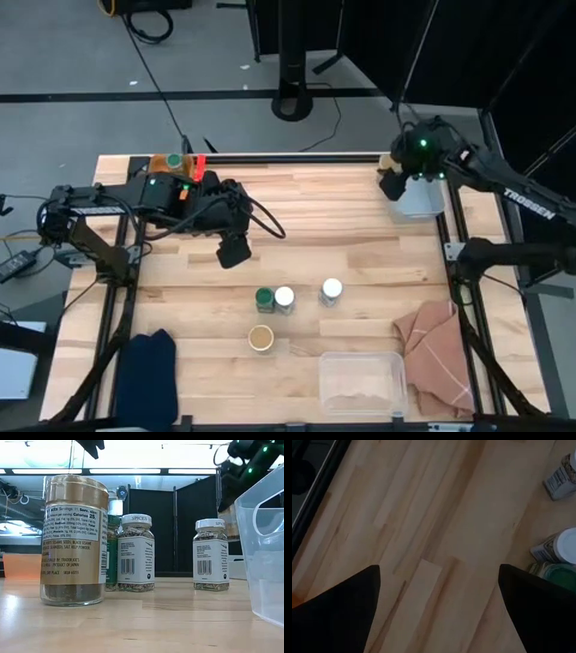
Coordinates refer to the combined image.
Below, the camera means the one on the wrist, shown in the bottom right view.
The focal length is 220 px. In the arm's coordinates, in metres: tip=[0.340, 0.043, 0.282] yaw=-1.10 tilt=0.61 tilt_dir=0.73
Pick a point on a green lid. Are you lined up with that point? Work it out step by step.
Green lid: pixel (560, 576)
Where the gripper would land if lowered straight down: (456, 587)
Gap right in the picture ≈ 0.126 m
Gap up in the picture ≈ 0.010 m
Picture right, in the arm's axes = (cos(yaw), sin(yaw)) = (cos(-1.10), sin(-1.10)) = (0.454, -0.891)
Picture up, in the arm's axes = (-sin(yaw), cos(yaw)) = (0.891, 0.454)
Move = gap right * picture right + gap up * picture up = 0.126 * (0.454, -0.891) + 0.010 * (0.891, 0.454) = (0.066, -0.108) m
Goal = tip + move = (0.340, 0.043) + (0.066, -0.108) = (0.406, -0.065) m
Distance to move = sqrt(0.066^2 + (-0.108)^2) = 0.127 m
Lined up (within 0.02 m)? 0.127 >= 0.02, so no
